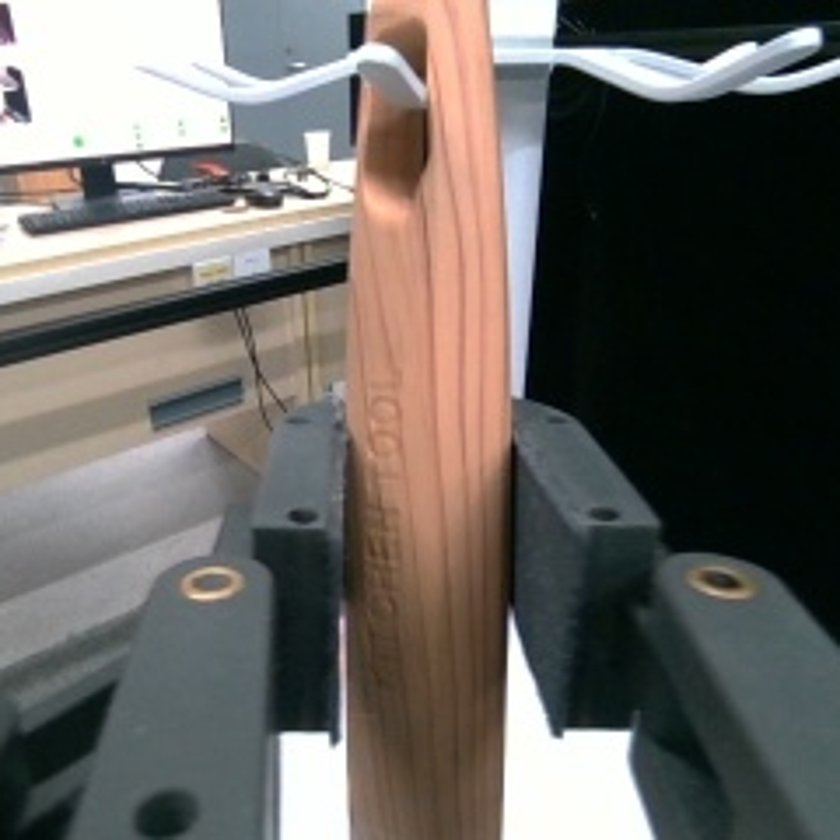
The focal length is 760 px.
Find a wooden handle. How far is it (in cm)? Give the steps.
Pixel: (428, 295)
Edges: (348, 420), (509, 420)
Apparent span = 509 − 348 = 161 px
Actual span ≈ 2.0 cm
Depth = focal length × actual span / apparent span = 760 × 2.0 / 161 = 9.4 cm
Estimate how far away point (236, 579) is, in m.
0.071
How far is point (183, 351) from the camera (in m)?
1.496
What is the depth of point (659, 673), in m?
0.071
